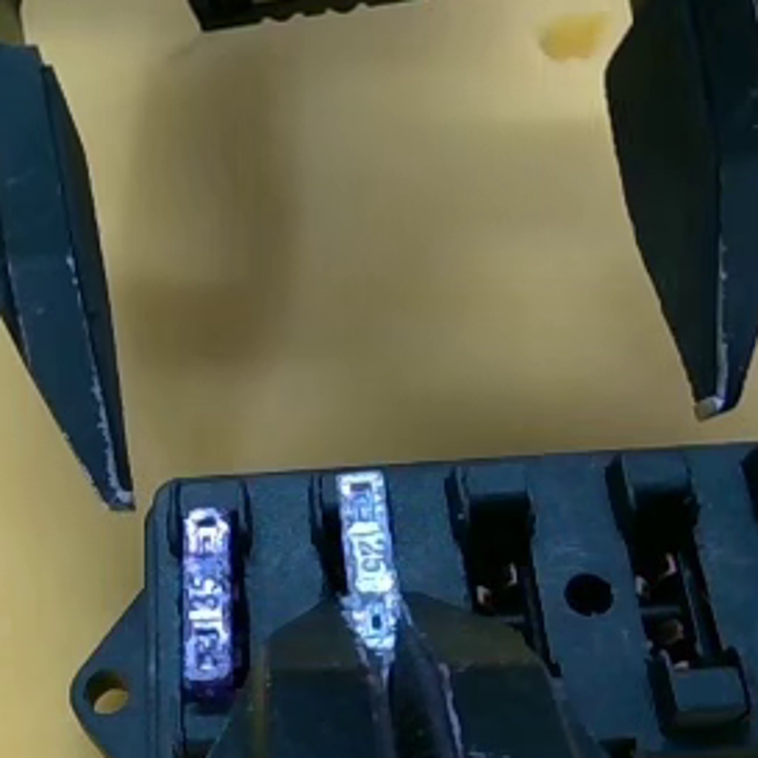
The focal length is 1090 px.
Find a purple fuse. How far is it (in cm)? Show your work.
Position in the image: (206, 565)
Edges: (208, 509), (208, 701)
Apparent span = 701 - 509 = 192 px
Real span ≈ 2.1 cm
Depth = focal length · real span / apparent span = 1090 · 2.1 / 192 = 11.9 cm
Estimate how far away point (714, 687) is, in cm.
10.7
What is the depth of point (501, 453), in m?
0.154
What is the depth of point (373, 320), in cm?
16.5
